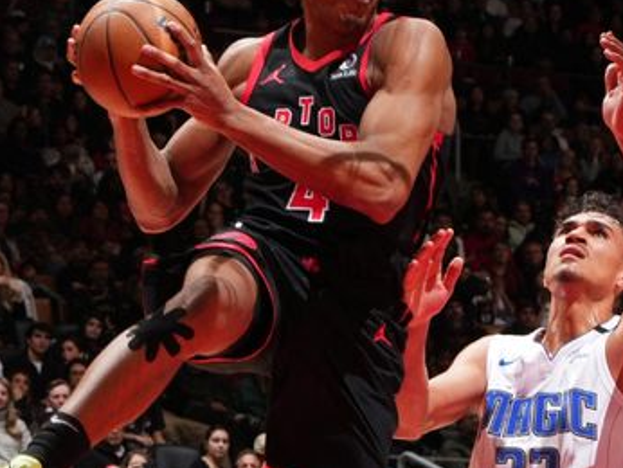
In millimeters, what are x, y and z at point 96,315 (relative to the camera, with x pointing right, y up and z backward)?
(-1698, -646, -16075)

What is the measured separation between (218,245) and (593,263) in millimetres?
1327

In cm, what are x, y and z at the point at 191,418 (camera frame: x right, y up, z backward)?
(-89, -137, -1516)

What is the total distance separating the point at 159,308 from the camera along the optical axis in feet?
16.3

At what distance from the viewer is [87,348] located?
15149 millimetres

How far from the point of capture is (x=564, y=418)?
227 inches

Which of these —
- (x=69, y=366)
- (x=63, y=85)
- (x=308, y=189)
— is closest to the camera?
(x=308, y=189)

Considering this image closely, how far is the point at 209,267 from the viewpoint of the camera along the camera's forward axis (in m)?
5.02

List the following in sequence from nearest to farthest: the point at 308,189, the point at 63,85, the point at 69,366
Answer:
the point at 308,189 < the point at 69,366 < the point at 63,85

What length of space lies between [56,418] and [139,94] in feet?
2.67

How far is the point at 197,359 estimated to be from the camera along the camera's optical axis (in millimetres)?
5010

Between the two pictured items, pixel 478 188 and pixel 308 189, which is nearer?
pixel 308 189

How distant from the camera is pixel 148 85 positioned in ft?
16.2

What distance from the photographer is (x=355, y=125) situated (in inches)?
207

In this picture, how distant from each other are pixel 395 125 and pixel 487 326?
12318 mm

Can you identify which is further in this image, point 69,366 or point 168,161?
point 69,366

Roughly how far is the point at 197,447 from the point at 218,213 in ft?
10.5

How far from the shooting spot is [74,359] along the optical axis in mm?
14251

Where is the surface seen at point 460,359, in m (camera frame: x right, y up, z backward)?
(0.45, -0.38, -6.23)

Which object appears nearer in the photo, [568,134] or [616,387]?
[616,387]

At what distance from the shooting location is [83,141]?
61.2ft

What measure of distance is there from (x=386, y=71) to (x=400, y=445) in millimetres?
10989

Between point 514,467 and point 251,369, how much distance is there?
91 centimetres
